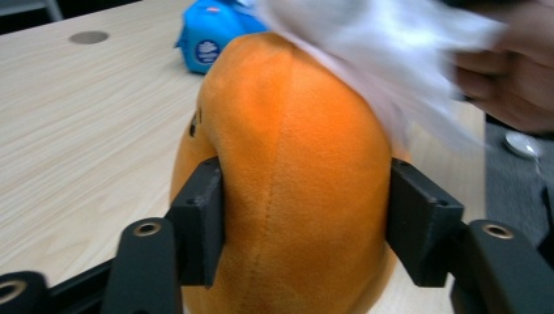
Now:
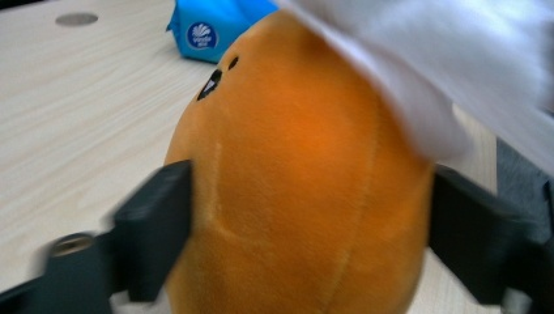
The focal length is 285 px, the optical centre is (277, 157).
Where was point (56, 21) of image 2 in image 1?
[69, 40]
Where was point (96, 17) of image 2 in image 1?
[107, 35]
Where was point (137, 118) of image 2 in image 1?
[150, 129]
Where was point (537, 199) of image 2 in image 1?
[536, 204]
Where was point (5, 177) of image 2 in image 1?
[32, 184]
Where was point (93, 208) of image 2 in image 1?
[113, 212]
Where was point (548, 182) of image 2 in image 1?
[546, 187]
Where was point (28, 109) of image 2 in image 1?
[48, 122]
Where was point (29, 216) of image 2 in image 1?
[55, 220]
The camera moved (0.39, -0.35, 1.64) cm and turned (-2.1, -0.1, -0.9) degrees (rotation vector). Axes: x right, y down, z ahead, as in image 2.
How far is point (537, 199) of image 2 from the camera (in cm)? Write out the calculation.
Same point in image 1: (536, 204)
Lens distortion: small
Corrected for the turn = (536, 204) rotated by (2.1, 0.1, 0.9) degrees = (535, 197)
Disparity in x = 535 − 537 = -2 px, too small to triangulate
Depth by eye ≈ 107.8 cm
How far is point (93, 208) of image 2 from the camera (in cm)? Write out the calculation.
Same point in image 1: (113, 212)
Lens distortion: small
Corrected for the turn = (113, 212) rotated by (2.1, 0.1, 0.9) degrees = (114, 199)
Disparity in x = 114 − 93 = 21 px
Pixels from centre = 114 − 277 = -163 px
Depth = (focal length × move right − pixels from centre × move ahead) ÷ disparity = (285 × 0.39 − (-163) × 1.64) ÷ 21 = (111.15 − (-267.32)) ÷ 21 = 378.47 ÷ 21 = 18.0 cm
